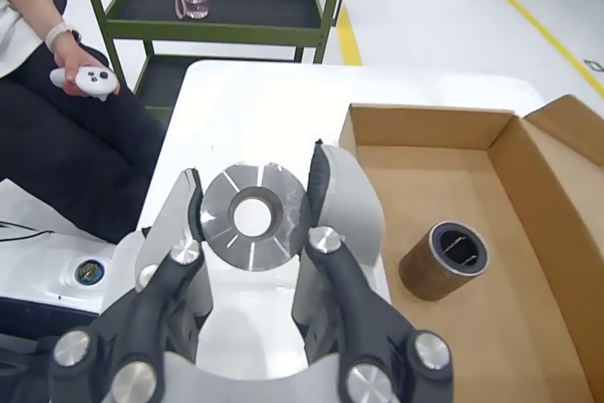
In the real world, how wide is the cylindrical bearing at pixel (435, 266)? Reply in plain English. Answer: It measures about 0.051 metres.
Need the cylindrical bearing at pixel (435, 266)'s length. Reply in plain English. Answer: 0.082 metres or so.
